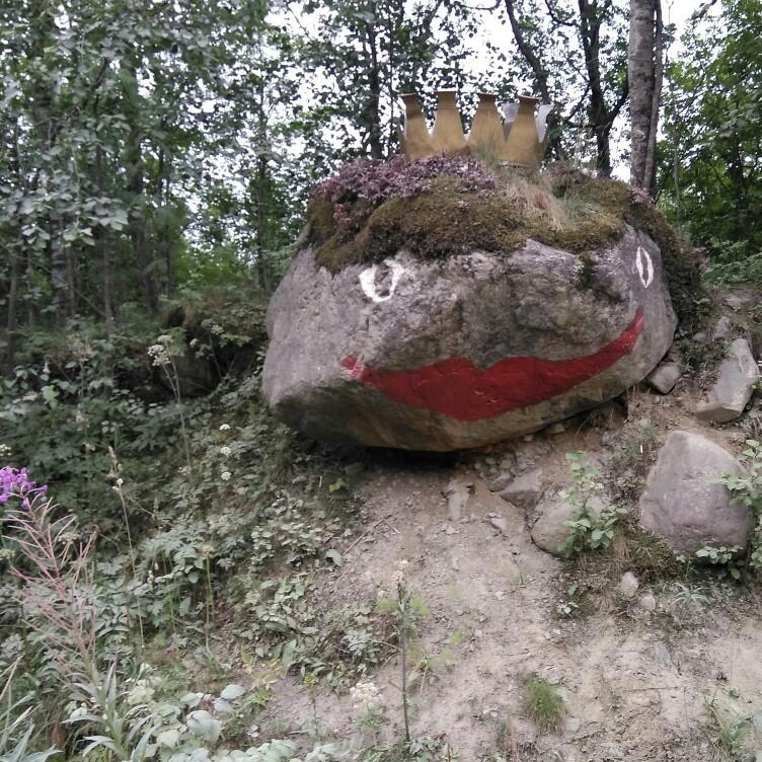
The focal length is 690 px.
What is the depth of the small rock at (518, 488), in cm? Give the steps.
Edge pixels: (499, 493), (542, 493)
True size: about 26.2 cm
Apparent size = 542 - 499 = 43 px
Depth = focal length * true size / apparent size = 690 * 26.2 / 43 = 420.4 cm
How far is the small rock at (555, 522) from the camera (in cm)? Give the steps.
Edge pixels: (563, 497), (543, 551)
True size: about 32.7 cm
Apparent size = sqrt((563 - 543)^2 + (551 - 497)^2) = 58 px
Depth = focal length * true size / apparent size = 690 * 32.7 / 58 = 389.0 cm
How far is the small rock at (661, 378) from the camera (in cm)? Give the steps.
Edge pixels: (676, 363), (653, 390)
True size: about 23.2 cm
Apparent size = sqrt((676 - 653)^2 + (390 - 363)^2) = 35 px
Depth = focal length * true size / apparent size = 690 * 23.2 / 35 = 457.4 cm
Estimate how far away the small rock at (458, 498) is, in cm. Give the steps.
Edge pixels: (456, 479), (456, 521)
True size: about 26.2 cm
Apparent size = 521 - 479 = 42 px
Depth = focal length * true size / apparent size = 690 * 26.2 / 42 = 430.4 cm
